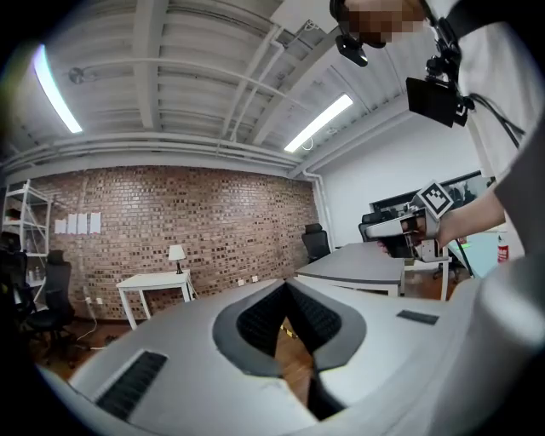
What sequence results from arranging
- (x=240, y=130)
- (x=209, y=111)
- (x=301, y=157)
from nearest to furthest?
(x=209, y=111)
(x=240, y=130)
(x=301, y=157)

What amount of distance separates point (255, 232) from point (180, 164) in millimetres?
1704

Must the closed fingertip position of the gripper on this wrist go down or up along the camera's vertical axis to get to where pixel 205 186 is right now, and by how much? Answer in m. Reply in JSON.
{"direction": "up", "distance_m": 0.517}

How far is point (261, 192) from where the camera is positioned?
8.112 feet

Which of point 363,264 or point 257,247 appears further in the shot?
point 257,247

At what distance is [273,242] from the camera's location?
240.1cm

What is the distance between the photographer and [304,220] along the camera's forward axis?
116.75 inches

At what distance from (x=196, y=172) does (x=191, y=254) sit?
1293mm

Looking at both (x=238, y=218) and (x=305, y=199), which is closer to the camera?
(x=238, y=218)

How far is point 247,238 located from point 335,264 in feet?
4.942

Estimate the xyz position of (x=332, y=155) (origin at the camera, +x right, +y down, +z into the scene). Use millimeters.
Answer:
(991, -1122, 2166)

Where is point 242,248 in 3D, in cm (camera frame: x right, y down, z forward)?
(-61.5, 54.7, 205.0)

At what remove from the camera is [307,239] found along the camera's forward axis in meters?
2.181

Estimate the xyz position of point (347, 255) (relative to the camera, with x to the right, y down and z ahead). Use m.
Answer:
(0.731, 0.424, 1.242)

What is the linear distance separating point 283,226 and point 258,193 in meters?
0.829

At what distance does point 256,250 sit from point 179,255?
1.222 metres

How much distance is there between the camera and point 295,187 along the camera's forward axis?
3.009 meters

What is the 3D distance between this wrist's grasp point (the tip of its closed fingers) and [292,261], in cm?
261.5

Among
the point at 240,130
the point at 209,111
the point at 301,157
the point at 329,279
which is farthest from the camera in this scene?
the point at 301,157

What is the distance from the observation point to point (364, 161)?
2116 millimetres

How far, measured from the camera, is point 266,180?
8.490 feet

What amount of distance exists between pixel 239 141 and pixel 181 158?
1.103 meters

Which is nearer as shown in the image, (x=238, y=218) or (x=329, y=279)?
(x=329, y=279)

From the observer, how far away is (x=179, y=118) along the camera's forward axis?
4.417 ft

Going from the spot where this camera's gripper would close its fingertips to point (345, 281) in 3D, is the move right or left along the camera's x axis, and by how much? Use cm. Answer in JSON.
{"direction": "right", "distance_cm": 42.5}

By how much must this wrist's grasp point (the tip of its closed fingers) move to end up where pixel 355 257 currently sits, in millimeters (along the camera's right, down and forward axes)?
(727, 355, 991)

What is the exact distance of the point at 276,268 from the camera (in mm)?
2314
